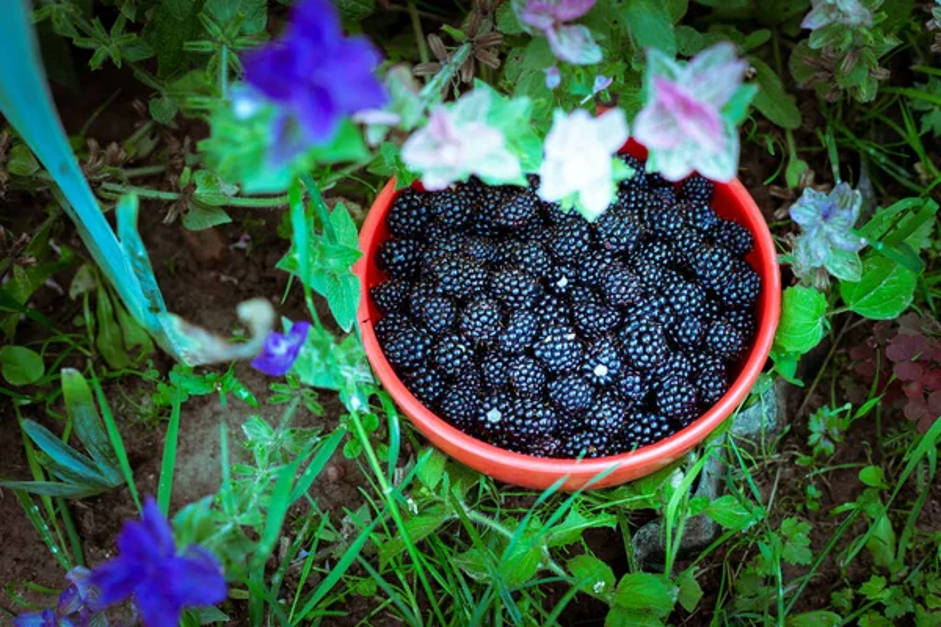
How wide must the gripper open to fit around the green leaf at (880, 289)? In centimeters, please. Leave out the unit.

4.3

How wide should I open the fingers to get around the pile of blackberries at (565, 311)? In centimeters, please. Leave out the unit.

23.4

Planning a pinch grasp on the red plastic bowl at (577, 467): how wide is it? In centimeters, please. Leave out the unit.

23.2

